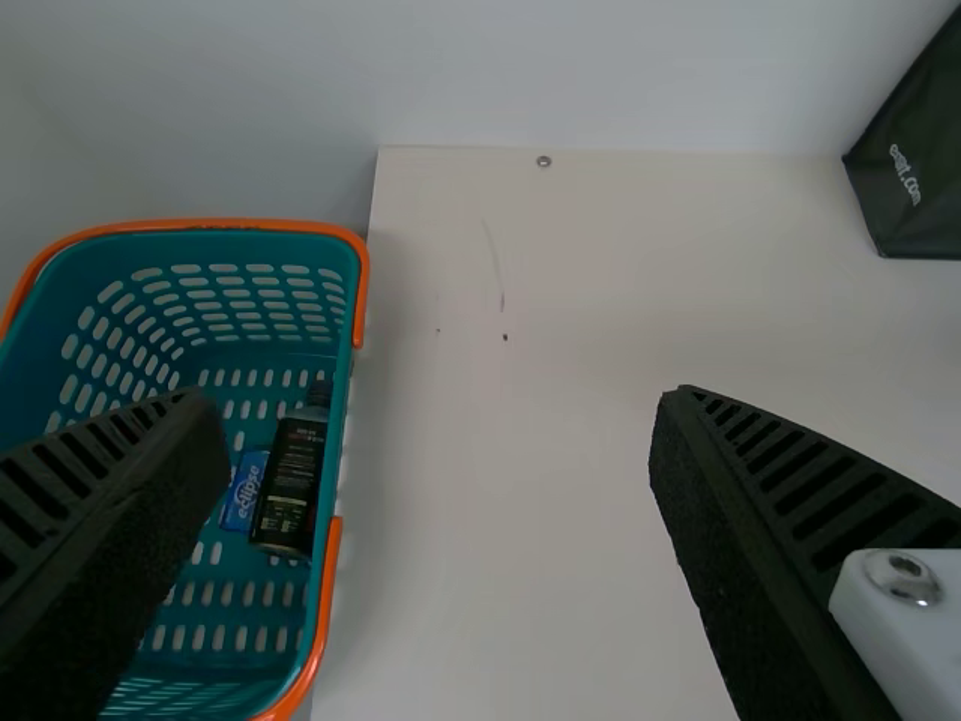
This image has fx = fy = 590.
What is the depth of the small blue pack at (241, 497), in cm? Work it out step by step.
True size ~ 7.4 cm
Endpoints: (233, 530), (253, 451)
Size in pixels = sqrt((253 - 233)**2 + (530 - 451)**2) = 81 px
Depth = focal length * true size / size in pixels = 590 * 7.4 / 81 = 53.9 cm
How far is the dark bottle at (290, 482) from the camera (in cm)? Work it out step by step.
True size ~ 12.9 cm
Endpoints: (279, 553), (303, 407)
Size in pixels = sqrt((303 - 279)**2 + (553 - 407)**2) = 148 px
Depth = focal length * true size / size in pixels = 590 * 12.9 / 148 = 51.4 cm
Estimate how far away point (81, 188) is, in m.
0.63
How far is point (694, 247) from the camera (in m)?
0.55
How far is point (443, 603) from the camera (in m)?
0.41
